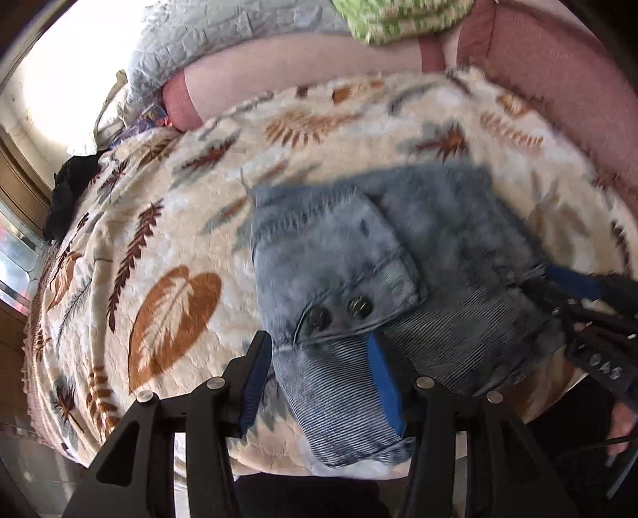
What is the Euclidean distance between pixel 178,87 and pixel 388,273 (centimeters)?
Approximately 69.0 centimeters.
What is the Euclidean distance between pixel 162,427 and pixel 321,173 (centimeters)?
Approximately 29.1 centimeters.
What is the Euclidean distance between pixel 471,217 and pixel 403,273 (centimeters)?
Approximately 8.4 centimeters.
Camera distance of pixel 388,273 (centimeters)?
Approximately 13.8 centimeters.
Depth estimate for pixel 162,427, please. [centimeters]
Approximately 5.5 centimeters.
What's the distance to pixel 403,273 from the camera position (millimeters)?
Approximately 134 millimeters.
